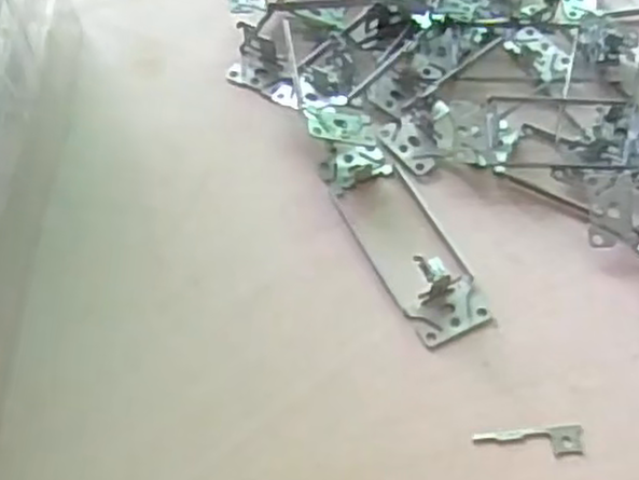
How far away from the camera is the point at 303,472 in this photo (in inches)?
11.84

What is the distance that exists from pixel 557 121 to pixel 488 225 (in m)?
0.070

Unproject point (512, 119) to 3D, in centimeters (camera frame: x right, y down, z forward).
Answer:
(9.6, -6.0, 38.8)

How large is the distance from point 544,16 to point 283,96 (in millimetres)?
149

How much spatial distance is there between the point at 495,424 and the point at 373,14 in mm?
220

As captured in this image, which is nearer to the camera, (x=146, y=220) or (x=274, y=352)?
(x=274, y=352)

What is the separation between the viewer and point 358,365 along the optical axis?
0.325 m

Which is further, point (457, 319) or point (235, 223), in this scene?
point (235, 223)

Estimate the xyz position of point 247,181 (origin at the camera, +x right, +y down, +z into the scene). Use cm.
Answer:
(-3.5, -2.8, 38.2)

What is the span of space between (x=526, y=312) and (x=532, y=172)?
2.89 inches

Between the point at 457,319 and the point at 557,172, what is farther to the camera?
the point at 557,172

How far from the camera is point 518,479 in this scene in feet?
0.997

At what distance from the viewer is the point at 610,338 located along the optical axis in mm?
337

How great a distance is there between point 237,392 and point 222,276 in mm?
57

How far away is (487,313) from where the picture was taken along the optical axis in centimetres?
33.7

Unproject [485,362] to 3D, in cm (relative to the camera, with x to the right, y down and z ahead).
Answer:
(6.9, 5.1, 32.8)

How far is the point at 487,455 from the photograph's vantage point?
1.009ft

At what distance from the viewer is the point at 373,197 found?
369mm

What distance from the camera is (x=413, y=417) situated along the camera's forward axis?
1.027ft

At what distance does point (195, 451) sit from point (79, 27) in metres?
0.246

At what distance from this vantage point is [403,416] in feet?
1.027
